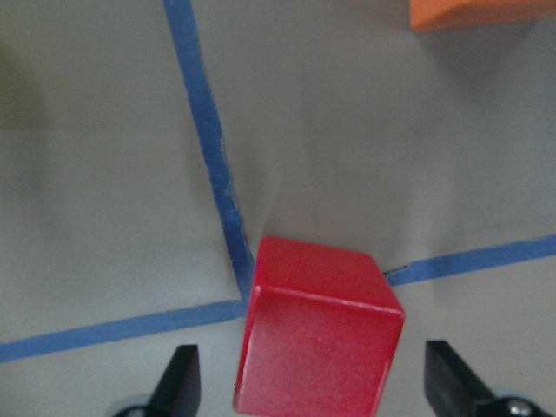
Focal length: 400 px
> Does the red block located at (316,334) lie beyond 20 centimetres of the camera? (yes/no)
no
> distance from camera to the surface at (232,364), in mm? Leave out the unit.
190
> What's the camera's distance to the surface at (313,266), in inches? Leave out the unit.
5.9
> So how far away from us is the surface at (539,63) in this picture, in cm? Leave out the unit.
15.3
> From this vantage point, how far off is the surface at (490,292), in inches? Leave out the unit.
7.0
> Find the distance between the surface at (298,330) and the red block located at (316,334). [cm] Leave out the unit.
0.6
